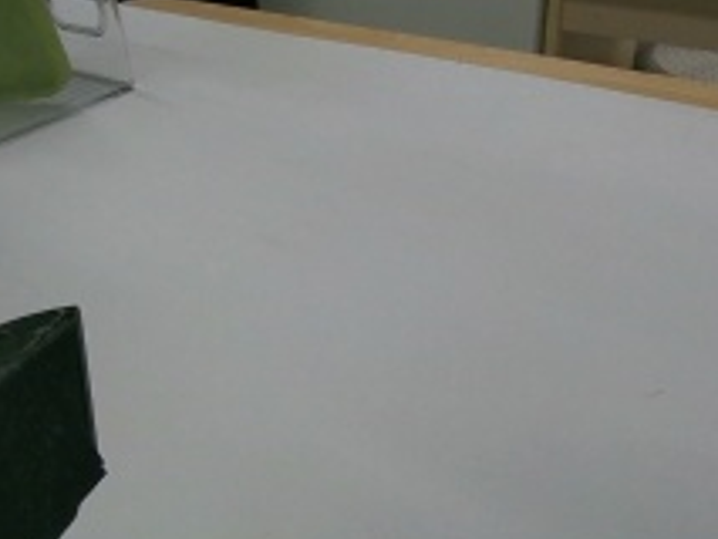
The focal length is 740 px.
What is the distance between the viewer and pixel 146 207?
0.322 metres

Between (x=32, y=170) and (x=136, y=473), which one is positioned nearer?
(x=136, y=473)

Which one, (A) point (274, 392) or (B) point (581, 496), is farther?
(A) point (274, 392)

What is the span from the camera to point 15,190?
1.125 feet

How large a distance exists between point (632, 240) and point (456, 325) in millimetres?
85

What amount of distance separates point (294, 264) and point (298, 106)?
6.25 inches

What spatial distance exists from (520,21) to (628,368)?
1.386m

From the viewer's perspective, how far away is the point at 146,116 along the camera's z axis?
0.411 meters

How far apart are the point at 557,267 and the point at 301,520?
0.449ft

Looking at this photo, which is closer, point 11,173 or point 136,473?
point 136,473

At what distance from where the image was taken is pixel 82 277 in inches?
11.00

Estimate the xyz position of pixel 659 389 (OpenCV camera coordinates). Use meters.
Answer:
(0.088, 0.035, 0.214)

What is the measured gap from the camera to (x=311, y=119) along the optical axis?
1.294ft

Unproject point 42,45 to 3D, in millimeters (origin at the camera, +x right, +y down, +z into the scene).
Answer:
(-168, -119, 390)

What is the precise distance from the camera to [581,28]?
4.762 feet

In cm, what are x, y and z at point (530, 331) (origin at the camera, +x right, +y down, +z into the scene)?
(5.6, 2.0, 23.9)

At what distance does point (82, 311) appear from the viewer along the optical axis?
26.2 centimetres

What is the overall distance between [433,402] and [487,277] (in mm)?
67

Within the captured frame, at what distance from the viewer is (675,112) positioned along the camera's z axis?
1.216 feet

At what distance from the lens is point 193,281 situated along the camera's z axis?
0.273m

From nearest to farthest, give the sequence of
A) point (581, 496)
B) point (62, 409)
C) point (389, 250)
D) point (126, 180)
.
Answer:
point (62, 409), point (581, 496), point (389, 250), point (126, 180)

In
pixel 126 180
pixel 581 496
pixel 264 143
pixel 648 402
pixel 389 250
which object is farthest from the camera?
pixel 264 143

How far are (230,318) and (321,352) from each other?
1.49 inches
